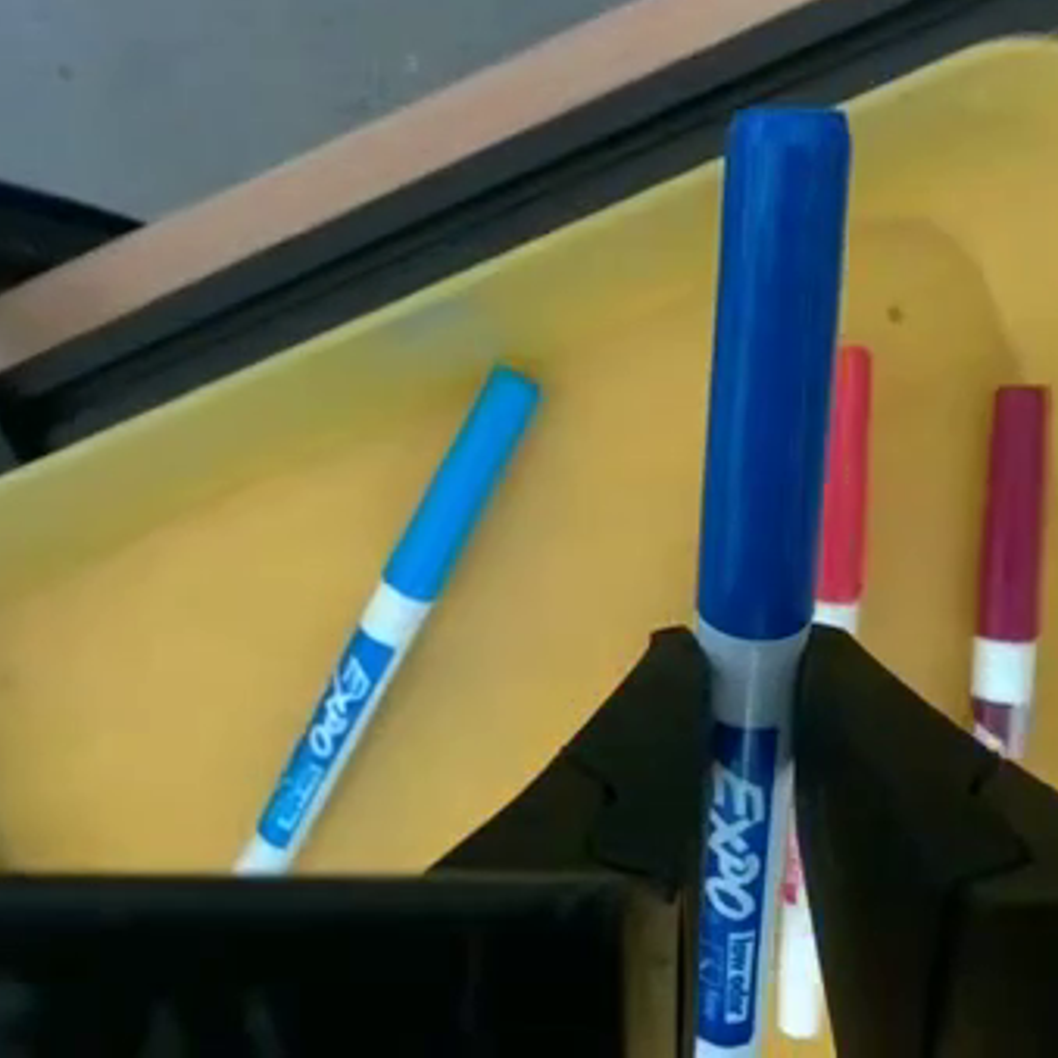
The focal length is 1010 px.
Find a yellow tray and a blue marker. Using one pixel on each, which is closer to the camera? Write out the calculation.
Yellow tray: at (7, 694), depth ≈ 20.7 cm
Blue marker: at (791, 142), depth ≈ 8.4 cm
Compare the depths: 8.4 < 20.7
Closer: blue marker
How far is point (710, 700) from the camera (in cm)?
8.6
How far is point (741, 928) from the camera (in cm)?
9.2
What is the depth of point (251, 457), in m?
0.19
